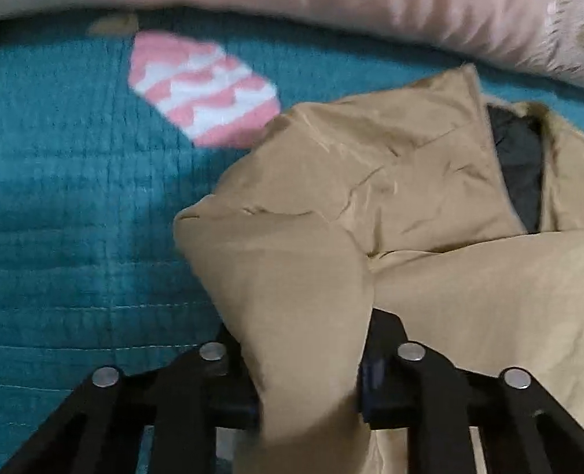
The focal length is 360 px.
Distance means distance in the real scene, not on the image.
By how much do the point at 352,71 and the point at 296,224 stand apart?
15.8 cm

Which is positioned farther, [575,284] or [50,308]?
[575,284]

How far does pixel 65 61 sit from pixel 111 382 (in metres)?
0.187

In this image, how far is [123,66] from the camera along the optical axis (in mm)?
170

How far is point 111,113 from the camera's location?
0.163m

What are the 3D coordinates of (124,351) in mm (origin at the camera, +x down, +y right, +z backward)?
(51, -72, -137)

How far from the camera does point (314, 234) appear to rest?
10.4 cm

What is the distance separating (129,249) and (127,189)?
29 mm

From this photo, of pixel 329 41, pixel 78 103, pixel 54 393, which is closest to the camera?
pixel 54 393

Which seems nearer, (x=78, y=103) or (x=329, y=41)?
(x=78, y=103)

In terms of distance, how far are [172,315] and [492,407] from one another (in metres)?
0.127

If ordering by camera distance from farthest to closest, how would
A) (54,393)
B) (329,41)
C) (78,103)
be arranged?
(329,41) → (78,103) → (54,393)

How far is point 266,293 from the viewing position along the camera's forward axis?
8.9 centimetres

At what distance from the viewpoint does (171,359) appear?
0.465ft

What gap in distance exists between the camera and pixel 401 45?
0.791 feet

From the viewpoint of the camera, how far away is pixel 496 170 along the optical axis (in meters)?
0.182

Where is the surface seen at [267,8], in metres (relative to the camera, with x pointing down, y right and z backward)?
(-0.118, -0.014, -0.159)

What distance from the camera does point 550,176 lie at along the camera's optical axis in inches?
8.64

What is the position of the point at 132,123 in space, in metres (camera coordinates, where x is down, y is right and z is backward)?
(-0.056, -0.083, -0.164)

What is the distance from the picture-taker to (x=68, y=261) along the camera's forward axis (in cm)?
13.9

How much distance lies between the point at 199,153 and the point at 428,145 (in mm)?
117

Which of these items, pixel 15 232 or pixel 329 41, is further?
pixel 329 41

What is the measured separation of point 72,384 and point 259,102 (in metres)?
0.174
